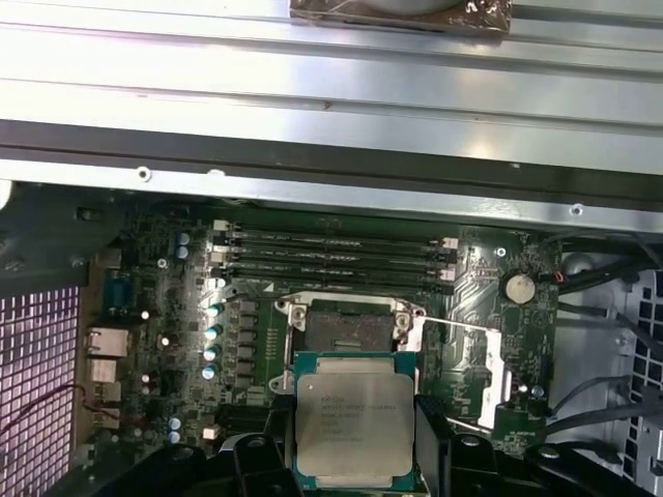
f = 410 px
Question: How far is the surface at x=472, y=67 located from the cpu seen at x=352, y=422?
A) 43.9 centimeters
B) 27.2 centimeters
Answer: B

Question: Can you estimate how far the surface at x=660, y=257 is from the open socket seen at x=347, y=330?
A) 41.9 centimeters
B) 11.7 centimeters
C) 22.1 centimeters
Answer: C

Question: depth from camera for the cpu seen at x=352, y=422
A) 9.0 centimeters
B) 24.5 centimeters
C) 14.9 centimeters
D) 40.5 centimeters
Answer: C

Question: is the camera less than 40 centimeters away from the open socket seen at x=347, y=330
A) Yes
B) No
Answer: A

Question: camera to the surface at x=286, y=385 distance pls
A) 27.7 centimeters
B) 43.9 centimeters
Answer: A

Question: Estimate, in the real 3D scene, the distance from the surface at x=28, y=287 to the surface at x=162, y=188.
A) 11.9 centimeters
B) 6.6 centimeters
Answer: A

